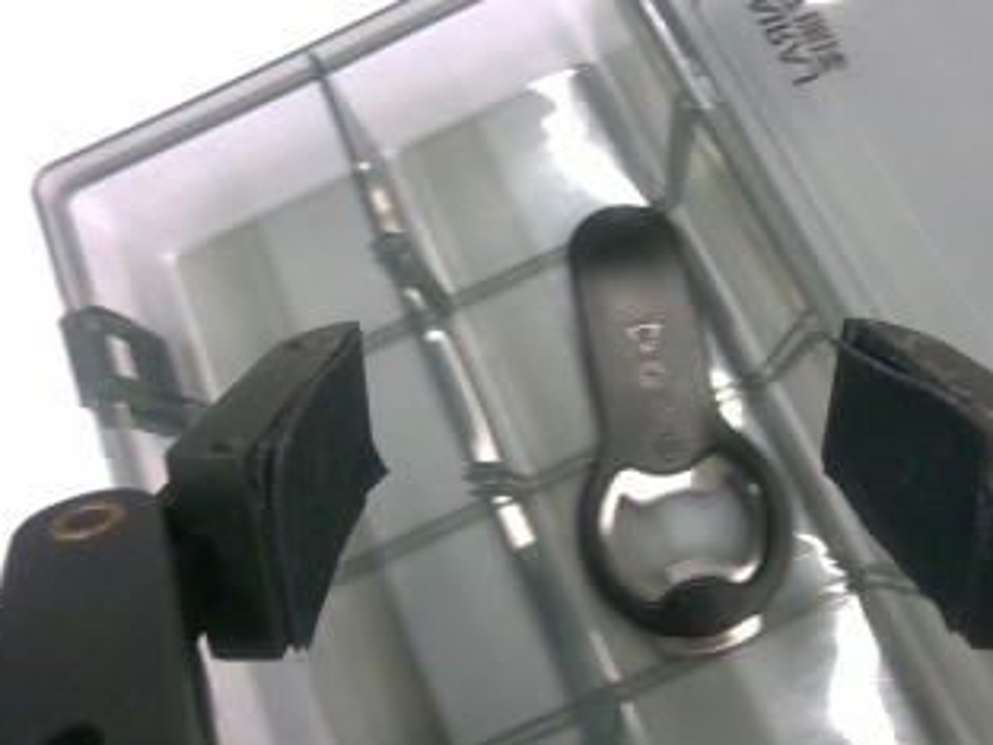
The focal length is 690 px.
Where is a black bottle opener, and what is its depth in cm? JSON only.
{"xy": [669, 447], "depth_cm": 15.0}
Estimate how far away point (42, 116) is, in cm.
19.9
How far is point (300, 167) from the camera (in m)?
0.185
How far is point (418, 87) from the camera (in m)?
0.184
